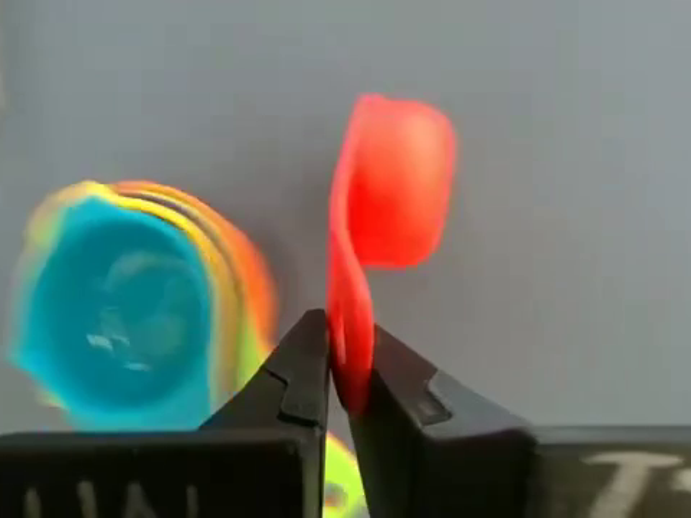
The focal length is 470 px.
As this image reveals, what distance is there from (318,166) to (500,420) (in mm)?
167

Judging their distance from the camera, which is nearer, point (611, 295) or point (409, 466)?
point (409, 466)

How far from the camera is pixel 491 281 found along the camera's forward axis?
20.3cm

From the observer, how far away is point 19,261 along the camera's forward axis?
226 millimetres

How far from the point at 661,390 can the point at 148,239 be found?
0.664 feet

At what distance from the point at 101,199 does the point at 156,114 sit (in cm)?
9.4

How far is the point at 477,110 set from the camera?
209 mm

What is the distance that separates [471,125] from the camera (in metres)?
0.209

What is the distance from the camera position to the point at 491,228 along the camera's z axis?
0.205 m

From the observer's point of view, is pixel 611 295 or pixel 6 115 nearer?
pixel 611 295

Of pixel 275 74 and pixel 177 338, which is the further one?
pixel 275 74

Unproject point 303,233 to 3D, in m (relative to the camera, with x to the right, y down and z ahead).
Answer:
(-0.020, -0.011, 0.212)

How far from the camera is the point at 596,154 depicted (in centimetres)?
20.3

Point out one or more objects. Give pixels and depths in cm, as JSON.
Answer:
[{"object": "red measuring cup", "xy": [389, 182], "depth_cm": 14.3}]

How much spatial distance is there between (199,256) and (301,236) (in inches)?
2.76

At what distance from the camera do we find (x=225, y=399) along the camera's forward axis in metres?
0.141

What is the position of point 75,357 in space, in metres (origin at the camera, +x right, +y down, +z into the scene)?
(-0.092, 0.033, 0.151)

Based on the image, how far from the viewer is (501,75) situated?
0.209 m
